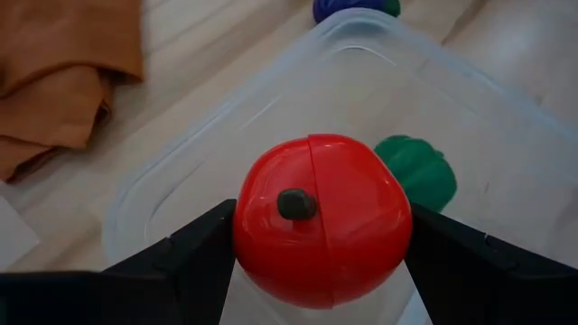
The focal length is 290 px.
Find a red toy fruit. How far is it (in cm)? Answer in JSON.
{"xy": [321, 219], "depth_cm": 8.1}
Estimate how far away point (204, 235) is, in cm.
7.6
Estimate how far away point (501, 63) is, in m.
0.254
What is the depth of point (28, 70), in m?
0.177
